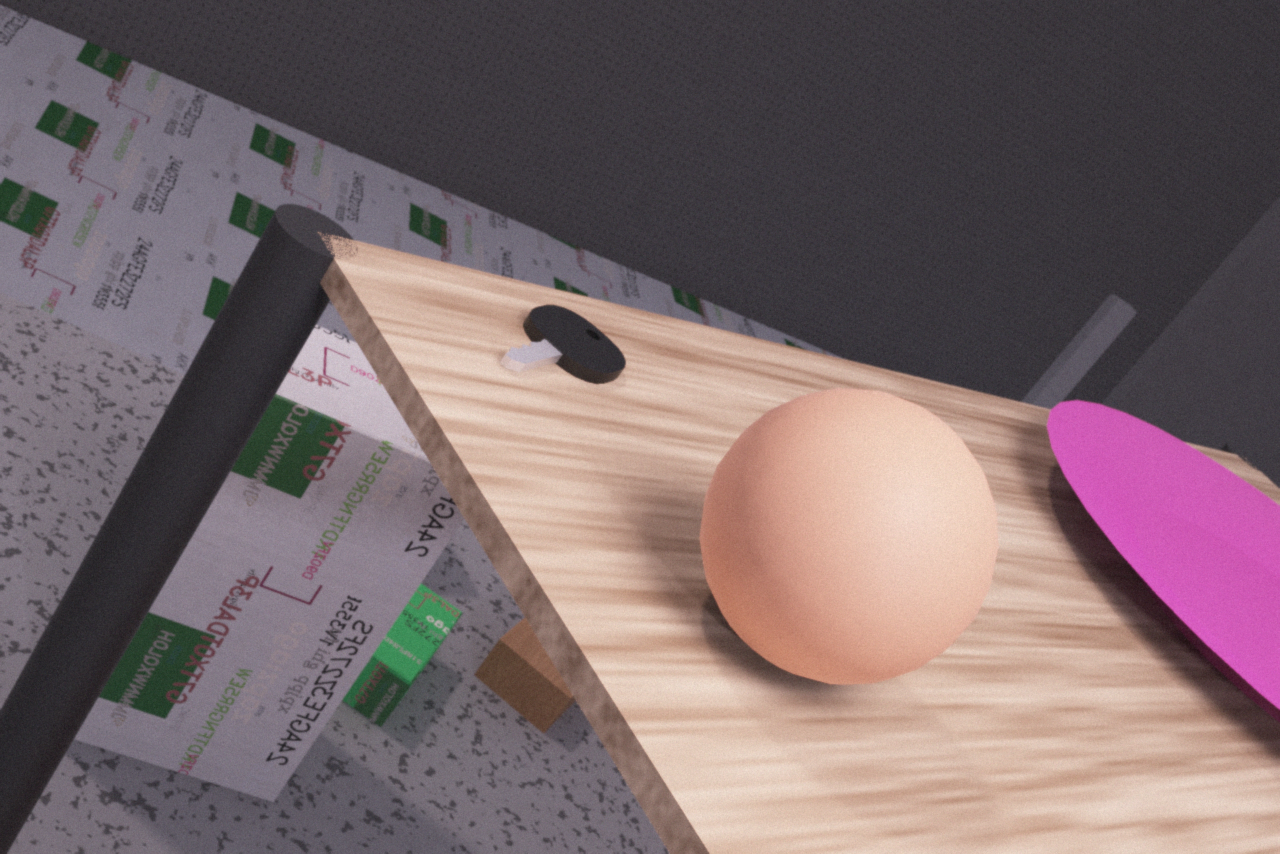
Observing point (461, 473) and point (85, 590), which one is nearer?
point (461, 473)

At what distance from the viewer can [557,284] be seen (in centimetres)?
365.8

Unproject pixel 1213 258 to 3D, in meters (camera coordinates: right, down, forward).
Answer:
(1.663, -0.489, 4.601)

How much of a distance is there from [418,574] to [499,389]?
26.2 centimetres

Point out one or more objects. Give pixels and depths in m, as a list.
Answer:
- box (282, 583): 0.581 m

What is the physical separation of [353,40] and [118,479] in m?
2.841

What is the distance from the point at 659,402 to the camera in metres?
0.381

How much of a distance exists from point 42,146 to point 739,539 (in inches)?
109.87

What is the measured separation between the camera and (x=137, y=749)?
614mm

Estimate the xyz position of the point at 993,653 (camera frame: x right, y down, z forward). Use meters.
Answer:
(0.084, 0.054, 0.375)

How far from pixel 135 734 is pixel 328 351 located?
16.9 centimetres

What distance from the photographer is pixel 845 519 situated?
0.278 metres

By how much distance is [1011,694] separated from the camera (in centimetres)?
36.2

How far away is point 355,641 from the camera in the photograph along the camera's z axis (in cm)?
60.0

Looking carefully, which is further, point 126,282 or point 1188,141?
point 1188,141

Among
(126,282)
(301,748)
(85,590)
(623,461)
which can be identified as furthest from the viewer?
(126,282)

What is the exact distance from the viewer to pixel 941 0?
3.802 meters

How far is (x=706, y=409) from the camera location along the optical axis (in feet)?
1.292
